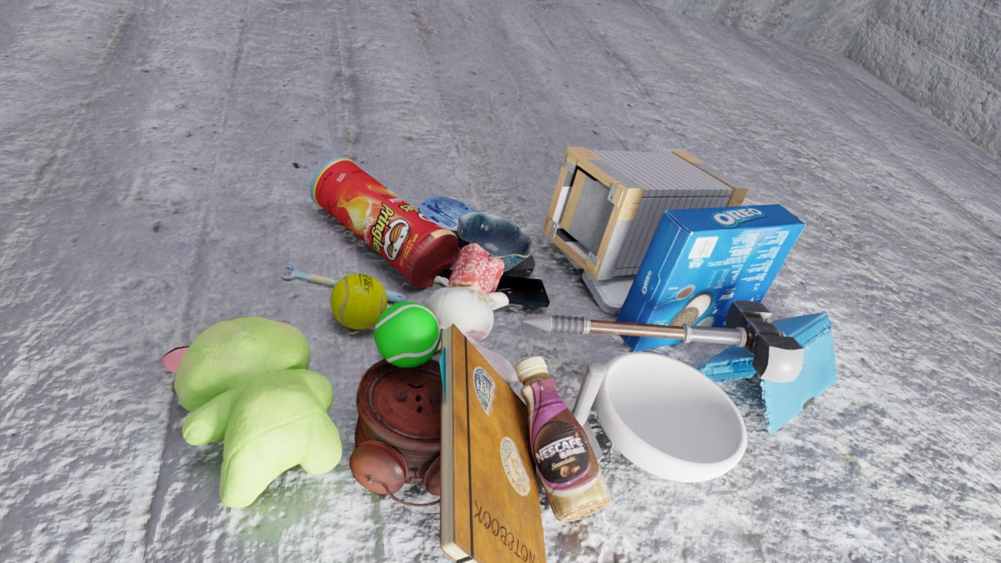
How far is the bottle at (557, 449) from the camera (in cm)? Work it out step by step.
Opposite edges: (526, 357), (587, 515)
Real span across the line of sight ≈ 17.2 cm
Apparent span = sqrt((587 - 526)^2 + (515 - 357)^2) = 169 px
Focal length ≈ 720 px
Distance from the camera = focal length * real span / apparent span = 720 * 17.2 / 169 = 73.3 cm
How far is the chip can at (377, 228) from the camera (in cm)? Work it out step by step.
Opposite edges: (323, 164), (445, 269)
Real span across the line of sight ≈ 21.8 cm
Apparent span = sqrt((445 - 323)^2 + (269 - 164)^2) = 161 px
Distance from the camera = focal length * real span / apparent span = 720 * 21.8 / 161 = 97.5 cm
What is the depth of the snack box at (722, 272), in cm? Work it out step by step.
Opposite edges: (617, 319), (804, 225)
Real span across the line of sight ≈ 29.0 cm
Apparent span = sqrt((804 - 617)^2 + (319 - 225)^2) = 209 px
Distance from the camera = focal length * real span / apparent span = 720 * 29.0 / 209 = 99.9 cm
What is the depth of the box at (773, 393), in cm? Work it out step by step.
Opposite edges: (699, 370), (828, 315)
Real span across the line of sight ≈ 19.4 cm
Apparent span = sqrt((828 - 699)^2 + (370 - 315)^2) = 140 px
Distance from the camera = focal length * real span / apparent span = 720 * 19.4 / 140 = 99.8 cm
